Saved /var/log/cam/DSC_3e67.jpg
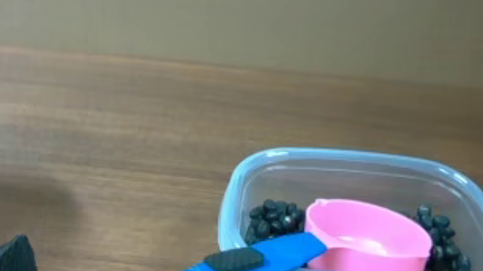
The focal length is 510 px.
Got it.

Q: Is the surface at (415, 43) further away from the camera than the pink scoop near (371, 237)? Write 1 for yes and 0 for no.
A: 1
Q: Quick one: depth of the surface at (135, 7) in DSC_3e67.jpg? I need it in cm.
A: Around 60.9 cm.
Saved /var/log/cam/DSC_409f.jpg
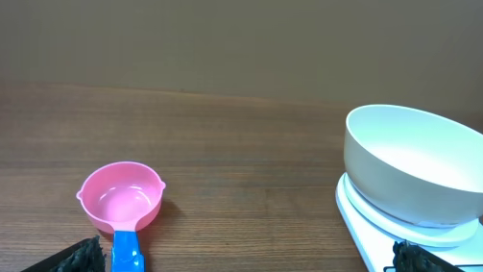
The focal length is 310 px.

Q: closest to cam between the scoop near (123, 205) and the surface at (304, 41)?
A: The scoop near (123, 205) is nearer the lens.
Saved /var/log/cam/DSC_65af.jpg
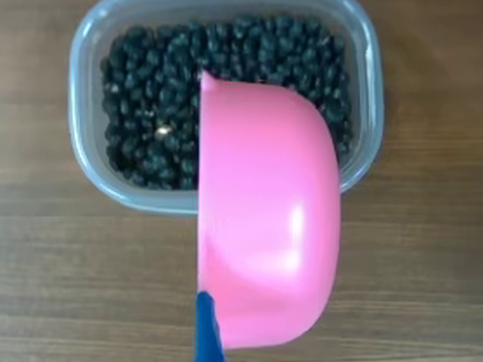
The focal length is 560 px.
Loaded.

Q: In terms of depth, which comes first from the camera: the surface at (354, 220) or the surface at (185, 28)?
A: Pretty sure it's the surface at (185, 28).
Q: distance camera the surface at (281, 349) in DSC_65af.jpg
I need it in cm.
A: That's 35.7 cm.
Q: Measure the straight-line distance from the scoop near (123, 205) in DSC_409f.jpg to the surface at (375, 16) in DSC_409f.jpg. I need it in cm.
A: They're about 52.6 cm apart.
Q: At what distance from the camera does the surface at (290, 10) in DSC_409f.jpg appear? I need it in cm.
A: Depth: 55.0 cm.
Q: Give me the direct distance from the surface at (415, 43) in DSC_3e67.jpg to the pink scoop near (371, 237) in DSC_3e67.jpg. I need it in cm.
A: 35.5 cm
